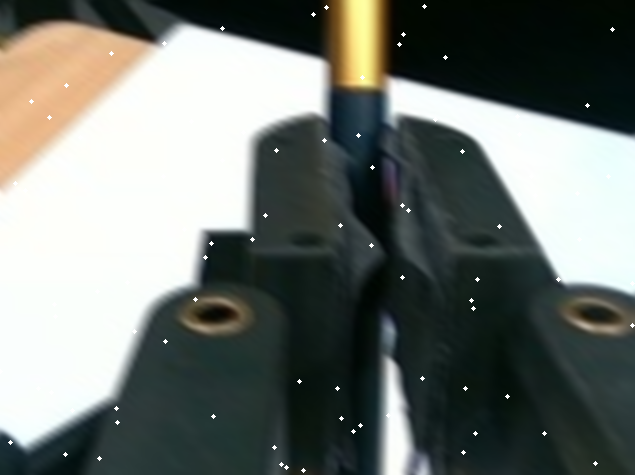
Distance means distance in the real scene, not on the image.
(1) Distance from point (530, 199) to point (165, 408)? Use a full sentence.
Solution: Point (165, 408) and point (530, 199) are 325 millimetres apart.
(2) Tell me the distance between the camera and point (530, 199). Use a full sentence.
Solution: Relative to the camera, point (530, 199) sits at a depth of 371 millimetres.
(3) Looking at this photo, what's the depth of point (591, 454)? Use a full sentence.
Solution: From the viewpoint of this photo, point (591, 454) is 66 millimetres away.
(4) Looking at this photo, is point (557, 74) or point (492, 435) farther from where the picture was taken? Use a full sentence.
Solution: In this photo, of point (557, 74) and point (492, 435), the more distant one is point (557, 74).
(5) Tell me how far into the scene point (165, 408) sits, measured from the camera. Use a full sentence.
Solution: The depth of point (165, 408) is 66 millimetres.
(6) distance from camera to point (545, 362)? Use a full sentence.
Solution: From where the picture was taken, point (545, 362) is about 74 millimetres away.
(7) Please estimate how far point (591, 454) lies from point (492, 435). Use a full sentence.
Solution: The actual distance between point (591, 454) and point (492, 435) is close to 25 millimetres.
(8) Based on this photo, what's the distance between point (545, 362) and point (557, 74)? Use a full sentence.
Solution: As the crow flies, point (545, 362) to point (557, 74) is 709 millimetres.
